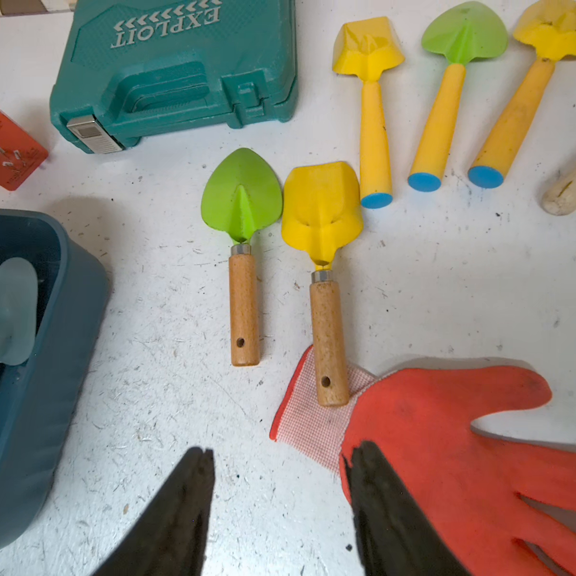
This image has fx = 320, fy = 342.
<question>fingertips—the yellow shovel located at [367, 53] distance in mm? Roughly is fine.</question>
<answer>323 mm</answer>
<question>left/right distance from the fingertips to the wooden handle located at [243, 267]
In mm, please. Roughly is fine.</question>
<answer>left 26 mm</answer>
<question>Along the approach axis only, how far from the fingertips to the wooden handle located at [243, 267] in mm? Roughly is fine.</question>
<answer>165 mm</answer>
